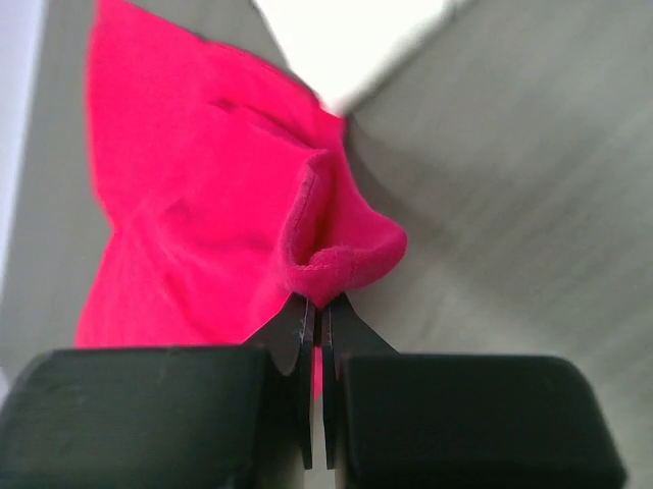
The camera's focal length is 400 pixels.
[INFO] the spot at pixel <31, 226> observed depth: 595 millimetres
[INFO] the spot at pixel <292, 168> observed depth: 265 millimetres
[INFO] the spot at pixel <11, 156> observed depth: 576 millimetres
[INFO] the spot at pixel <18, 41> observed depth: 483 millimetres
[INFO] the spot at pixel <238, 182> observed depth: 302 millimetres
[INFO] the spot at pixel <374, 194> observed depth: 255 millimetres
